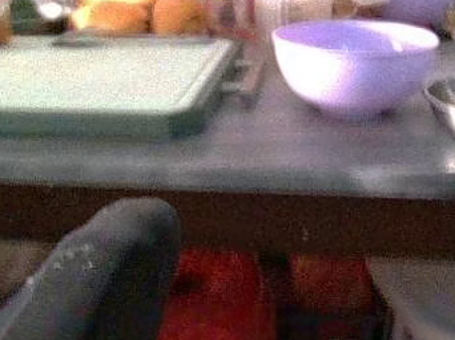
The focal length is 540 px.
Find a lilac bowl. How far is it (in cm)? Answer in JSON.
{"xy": [354, 68], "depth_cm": 39.8}
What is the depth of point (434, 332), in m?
0.81
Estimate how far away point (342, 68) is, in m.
0.40
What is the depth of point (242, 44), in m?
0.65
